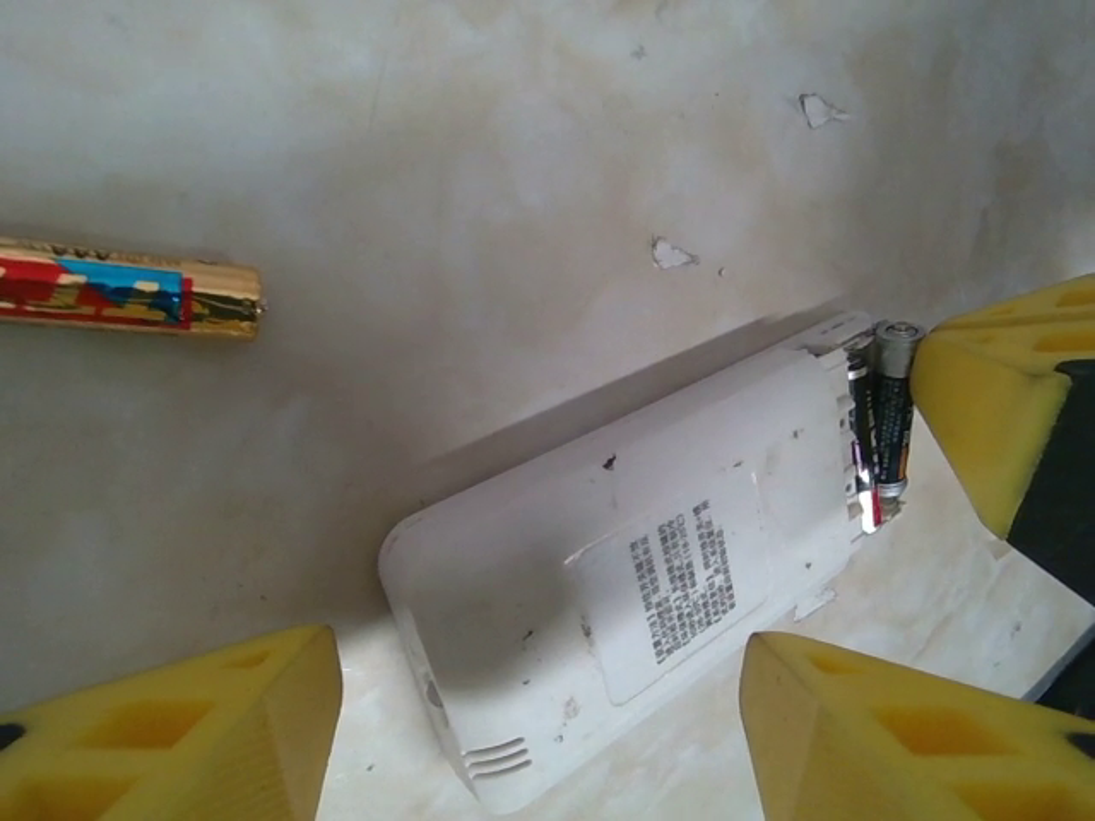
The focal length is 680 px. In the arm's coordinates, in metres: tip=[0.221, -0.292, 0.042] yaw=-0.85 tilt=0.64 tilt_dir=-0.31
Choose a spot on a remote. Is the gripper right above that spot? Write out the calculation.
Remote: at (633, 582)
Spot straight below the gripper: (499, 628)
Gap right in the picture ~ 0.025 m
Gap up in the picture ~ 0.003 m
Picture right, in the arm's axes = (cos(yaw), sin(yaw)) = (cos(-0.85), sin(-0.85)) = (0.660, -0.751)
Picture up, in the arm's axes = (-sin(yaw), cos(yaw)) = (0.751, 0.660)
Move = gap right * picture right + gap up * picture up = 0.025 * (0.660, -0.751) + 0.003 * (0.751, 0.660) = (0.019, -0.017) m
Target = tip + move = (0.221, -0.292) + (0.019, -0.017) = (0.240, -0.309) m
Length of the move = sqrt(0.019**2 + (-0.017)**2) = 0.025 m
Lined up (within 0.02 m)? 0.025 >= 0.02, so no
